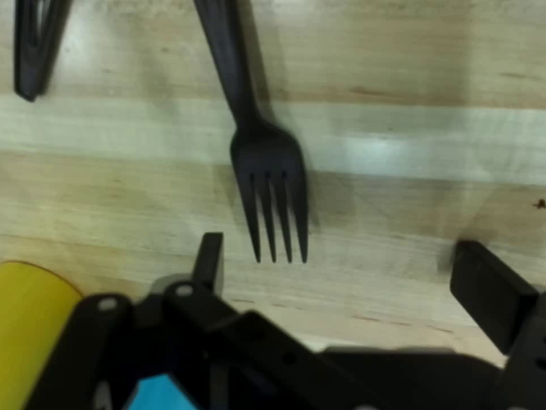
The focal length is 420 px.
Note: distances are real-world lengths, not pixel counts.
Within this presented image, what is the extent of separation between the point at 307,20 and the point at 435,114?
4.7 centimetres

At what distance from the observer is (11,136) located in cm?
16.6

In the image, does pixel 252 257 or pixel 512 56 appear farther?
pixel 252 257

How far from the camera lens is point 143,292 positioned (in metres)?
0.223

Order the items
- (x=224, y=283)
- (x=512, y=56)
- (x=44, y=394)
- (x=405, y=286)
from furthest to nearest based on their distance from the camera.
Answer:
(x=224, y=283), (x=405, y=286), (x=512, y=56), (x=44, y=394)

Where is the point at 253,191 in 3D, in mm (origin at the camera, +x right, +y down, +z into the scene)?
(-7, -5, 151)

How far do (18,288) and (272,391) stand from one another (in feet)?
0.631

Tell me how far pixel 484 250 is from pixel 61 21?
158mm

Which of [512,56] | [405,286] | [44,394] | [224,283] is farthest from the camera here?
[224,283]

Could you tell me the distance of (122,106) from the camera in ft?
0.478

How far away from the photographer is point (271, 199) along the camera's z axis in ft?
0.503

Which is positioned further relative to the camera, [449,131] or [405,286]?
[405,286]

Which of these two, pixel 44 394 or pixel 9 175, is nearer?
pixel 44 394

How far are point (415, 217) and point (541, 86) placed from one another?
5.7cm

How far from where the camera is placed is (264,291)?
201mm

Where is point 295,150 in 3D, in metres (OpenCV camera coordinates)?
(0.007, -0.018, 0.138)

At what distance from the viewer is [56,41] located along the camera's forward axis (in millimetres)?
134

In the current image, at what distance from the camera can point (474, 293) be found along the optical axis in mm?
146

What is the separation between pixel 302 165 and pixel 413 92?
42 mm

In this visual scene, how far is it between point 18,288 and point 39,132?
0.326ft

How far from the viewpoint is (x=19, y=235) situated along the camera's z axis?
21.1cm

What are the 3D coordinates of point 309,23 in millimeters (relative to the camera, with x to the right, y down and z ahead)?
(10, -50, 115)

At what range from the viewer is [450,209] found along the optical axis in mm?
148
